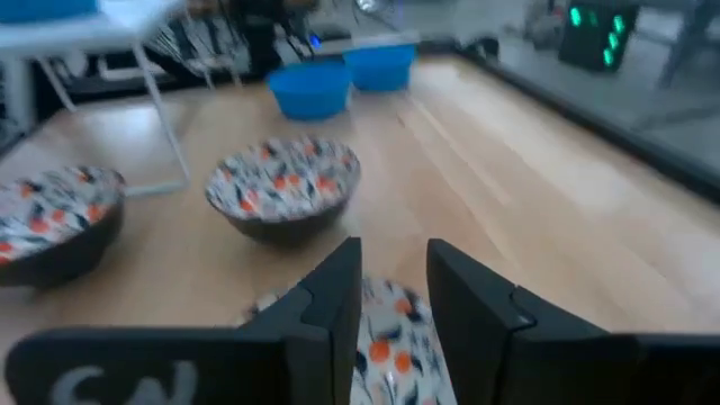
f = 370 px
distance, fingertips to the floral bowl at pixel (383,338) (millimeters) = 94
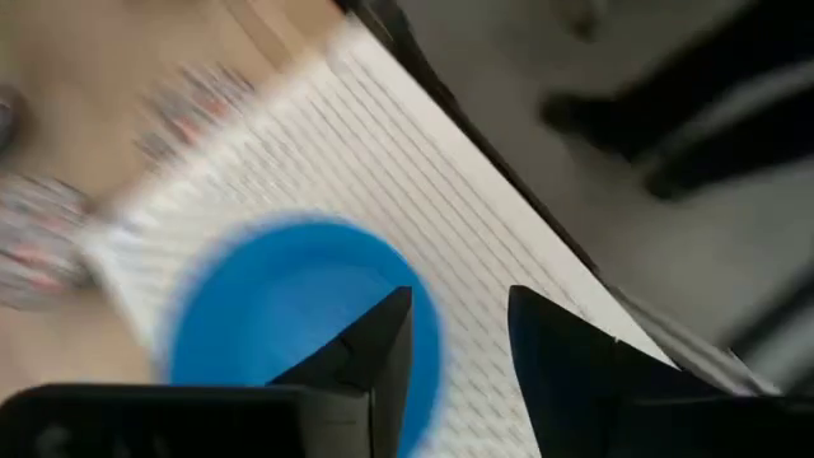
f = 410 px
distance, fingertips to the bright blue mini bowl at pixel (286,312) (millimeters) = 132
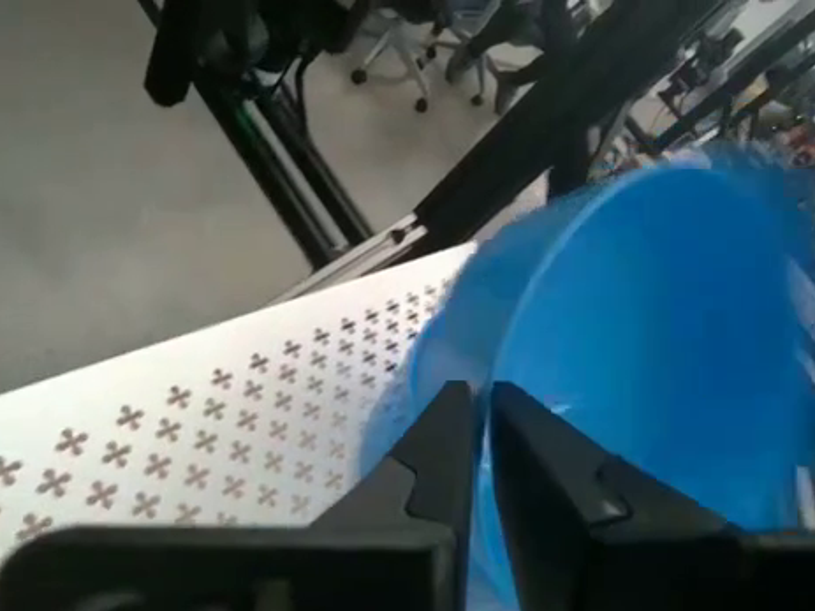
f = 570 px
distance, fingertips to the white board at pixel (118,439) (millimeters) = 108
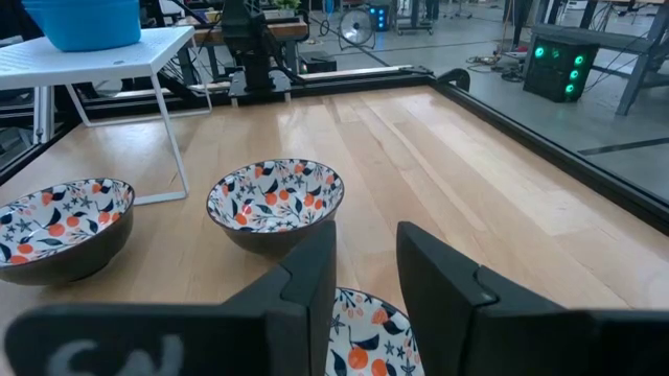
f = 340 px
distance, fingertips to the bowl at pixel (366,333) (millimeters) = 109
